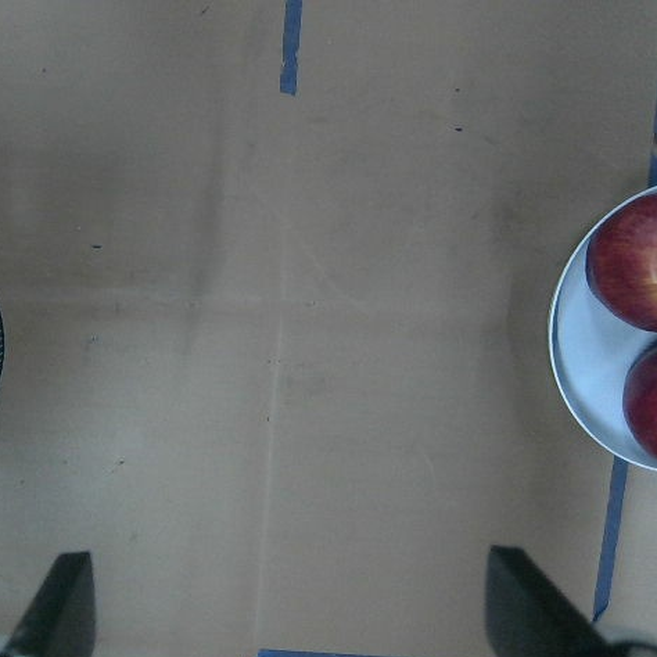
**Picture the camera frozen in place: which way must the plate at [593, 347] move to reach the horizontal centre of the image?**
left

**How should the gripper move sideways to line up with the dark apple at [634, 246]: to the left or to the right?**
right

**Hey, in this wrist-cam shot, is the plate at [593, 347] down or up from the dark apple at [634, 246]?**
down

